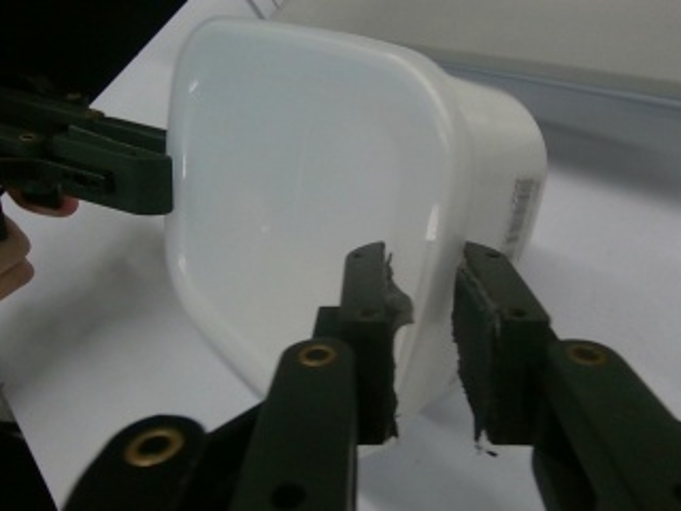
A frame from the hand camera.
Q: More than 7 cm between the camera and the tub at (296, 179)? (yes/no)
A: yes
Q: Find the depth of the spot at (347, 105). Measure in cm. Just the number.
A: 11.8
Q: For this image, determine the depth of the spot at (635, 267). Measure in cm. Just the number.
A: 16.1
Q: i need the depth for the spot at (558, 405)
Measure in cm. Just the number.
A: 6.3
Q: What's the distance to the spot at (673, 88) from the camera position? Measure in cm. Just the number.
A: 17.3
Q: Find which of the spot at (594, 39) and the spot at (239, 277) lies farther from the camera.
A: spot at (594, 39)
